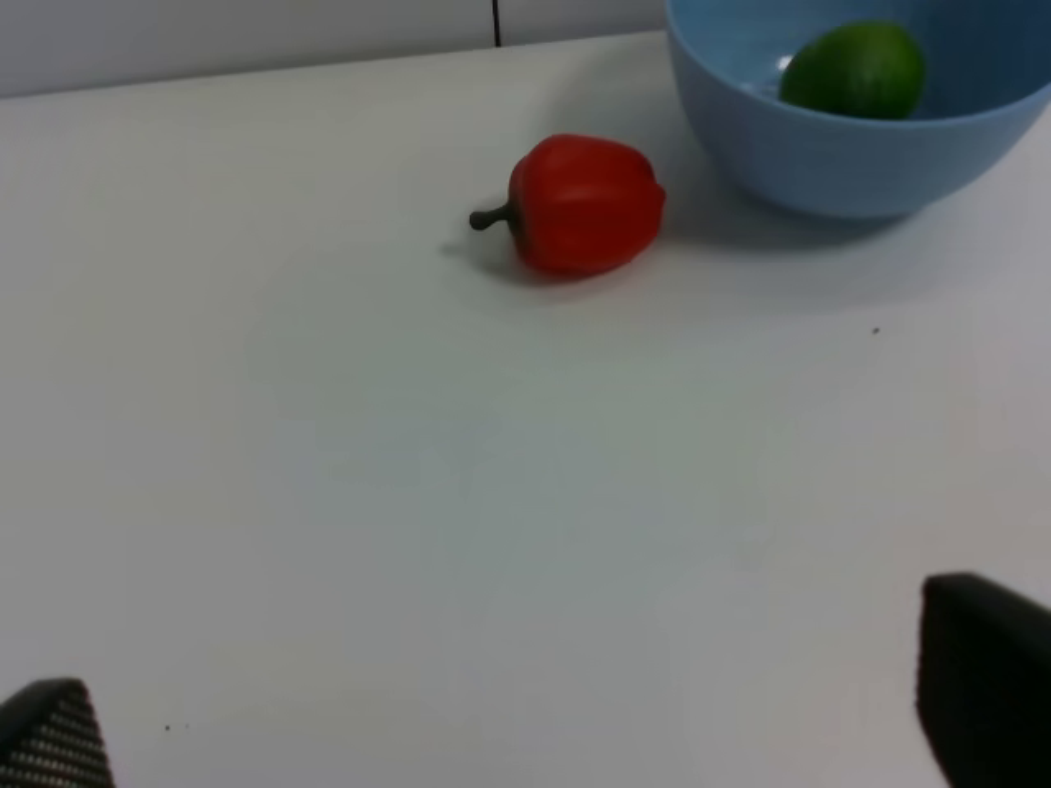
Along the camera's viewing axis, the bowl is 17.9 inches out.
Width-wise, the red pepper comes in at 2.8 inches.
